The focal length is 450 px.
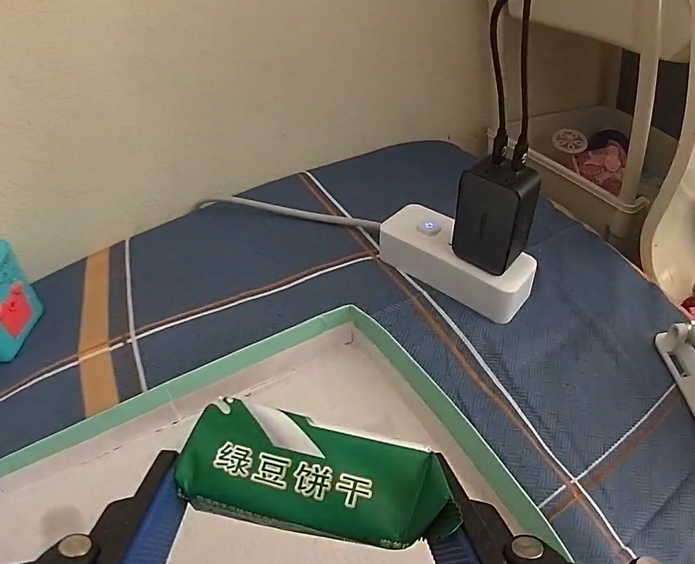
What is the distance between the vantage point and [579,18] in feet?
1.135

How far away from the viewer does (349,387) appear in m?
0.259

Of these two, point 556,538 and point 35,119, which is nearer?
point 556,538

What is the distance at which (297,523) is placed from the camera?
90 mm

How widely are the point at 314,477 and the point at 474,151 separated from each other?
56.3 cm

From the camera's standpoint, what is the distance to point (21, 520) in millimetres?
187

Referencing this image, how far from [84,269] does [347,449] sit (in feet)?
1.281

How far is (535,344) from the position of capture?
0.276 meters

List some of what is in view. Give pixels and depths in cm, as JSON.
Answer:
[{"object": "tray", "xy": [170, 393], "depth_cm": 23.6}, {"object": "light green biscuit pack", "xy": [310, 475], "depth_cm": 9.6}]

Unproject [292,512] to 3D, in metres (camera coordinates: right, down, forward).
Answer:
(-0.012, 0.052, 0.091)

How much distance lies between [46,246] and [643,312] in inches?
21.30

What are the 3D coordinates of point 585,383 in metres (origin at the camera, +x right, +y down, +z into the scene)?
(0.153, 0.058, 0.250)

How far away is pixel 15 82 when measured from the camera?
11.22 inches

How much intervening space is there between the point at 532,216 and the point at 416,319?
106mm

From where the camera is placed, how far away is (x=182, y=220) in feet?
1.404

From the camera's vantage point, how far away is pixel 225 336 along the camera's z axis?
0.294 meters

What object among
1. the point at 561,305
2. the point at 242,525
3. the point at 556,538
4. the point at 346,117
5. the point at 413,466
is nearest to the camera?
the point at 413,466

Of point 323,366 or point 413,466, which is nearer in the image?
point 413,466
